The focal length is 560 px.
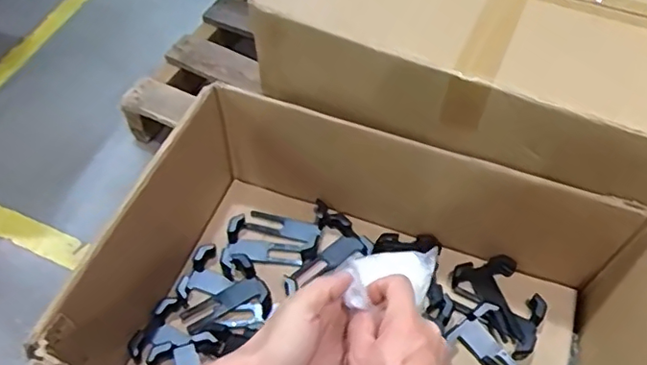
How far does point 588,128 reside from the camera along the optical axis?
57.9 centimetres

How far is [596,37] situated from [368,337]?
18.01 inches

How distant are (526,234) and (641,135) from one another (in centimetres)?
27.5

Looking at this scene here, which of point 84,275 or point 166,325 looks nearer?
point 84,275

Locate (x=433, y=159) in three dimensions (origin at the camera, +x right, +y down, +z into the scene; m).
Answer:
(0.158, -0.032, 0.806)

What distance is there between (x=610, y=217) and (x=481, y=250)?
7.13 inches

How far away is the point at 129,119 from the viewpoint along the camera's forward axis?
1076mm

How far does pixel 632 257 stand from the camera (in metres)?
0.670

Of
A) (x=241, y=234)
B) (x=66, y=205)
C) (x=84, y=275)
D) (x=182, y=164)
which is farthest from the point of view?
(x=66, y=205)

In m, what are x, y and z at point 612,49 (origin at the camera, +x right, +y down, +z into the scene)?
(0.333, -0.153, 0.645)

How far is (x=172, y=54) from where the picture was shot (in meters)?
1.116

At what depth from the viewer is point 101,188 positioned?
1116mm

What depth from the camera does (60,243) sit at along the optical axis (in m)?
1.005

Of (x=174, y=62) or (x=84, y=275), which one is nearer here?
(x=84, y=275)

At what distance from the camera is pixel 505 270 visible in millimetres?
804

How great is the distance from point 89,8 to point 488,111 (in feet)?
3.911

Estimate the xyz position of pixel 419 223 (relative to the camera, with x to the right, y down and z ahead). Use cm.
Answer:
(14.9, 6.3, 86.6)

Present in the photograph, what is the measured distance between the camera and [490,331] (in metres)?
0.746

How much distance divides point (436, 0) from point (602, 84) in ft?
0.702

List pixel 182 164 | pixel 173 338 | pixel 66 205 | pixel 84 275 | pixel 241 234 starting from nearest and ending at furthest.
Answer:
pixel 84 275 → pixel 182 164 → pixel 173 338 → pixel 241 234 → pixel 66 205

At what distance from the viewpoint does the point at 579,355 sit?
0.733 metres

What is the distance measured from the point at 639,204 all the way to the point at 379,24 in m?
0.365
